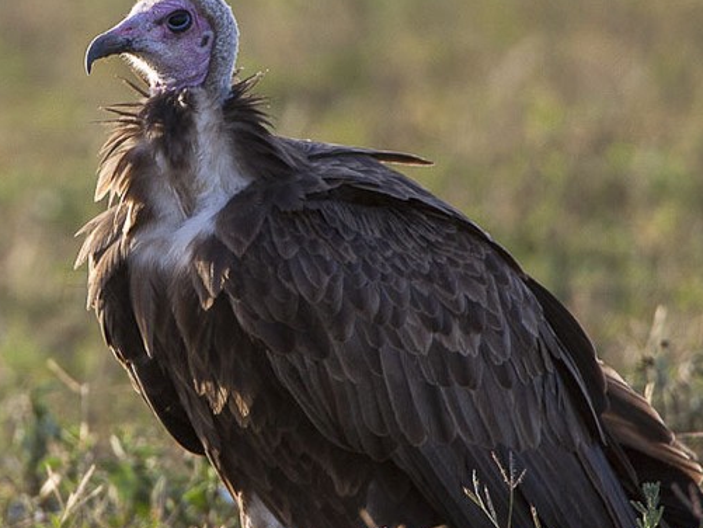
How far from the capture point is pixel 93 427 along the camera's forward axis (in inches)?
514

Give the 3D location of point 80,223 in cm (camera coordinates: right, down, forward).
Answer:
(-133, -20, 1760)

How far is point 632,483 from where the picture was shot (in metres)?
9.87

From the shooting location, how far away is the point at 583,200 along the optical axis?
17325mm

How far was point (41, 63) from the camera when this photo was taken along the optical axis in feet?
73.6

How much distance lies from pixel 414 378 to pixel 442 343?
0.53ft

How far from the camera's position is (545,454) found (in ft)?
30.9

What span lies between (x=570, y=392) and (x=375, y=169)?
2.63 ft

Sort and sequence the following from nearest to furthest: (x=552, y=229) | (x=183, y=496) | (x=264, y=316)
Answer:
1. (x=264, y=316)
2. (x=183, y=496)
3. (x=552, y=229)

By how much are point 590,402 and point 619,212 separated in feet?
25.1

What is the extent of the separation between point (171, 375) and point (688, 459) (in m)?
1.45

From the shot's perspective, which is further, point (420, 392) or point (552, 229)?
point (552, 229)

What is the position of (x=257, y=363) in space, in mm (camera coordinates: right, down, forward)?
(-236, 249, 8996)

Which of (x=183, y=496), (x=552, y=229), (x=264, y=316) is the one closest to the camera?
(x=264, y=316)

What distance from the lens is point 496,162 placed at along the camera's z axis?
18.1 meters

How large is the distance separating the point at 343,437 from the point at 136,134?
1068 mm

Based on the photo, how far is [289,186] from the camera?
29.9ft

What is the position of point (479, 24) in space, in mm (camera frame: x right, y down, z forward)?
(777, -1457, 21811)

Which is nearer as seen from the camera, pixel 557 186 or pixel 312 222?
pixel 312 222

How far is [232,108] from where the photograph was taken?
9467 millimetres

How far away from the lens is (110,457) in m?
11.8

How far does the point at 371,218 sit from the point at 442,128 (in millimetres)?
9840

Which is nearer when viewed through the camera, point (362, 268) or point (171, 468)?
point (362, 268)
